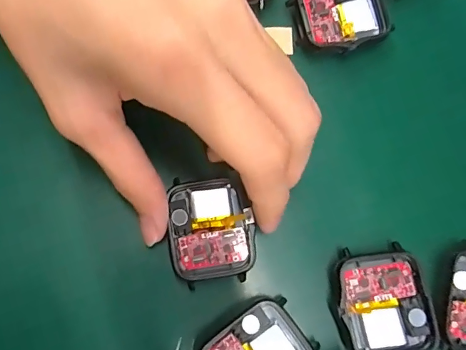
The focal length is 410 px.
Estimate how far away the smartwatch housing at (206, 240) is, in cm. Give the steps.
Opposite edges: (192, 182), (192, 289)
Real size ≈ 4.7 cm
Apparent size = 289 - 182 = 107 px
Depth = focal length · real size / apparent size = 410 · 4.7 / 107 = 18.0 cm
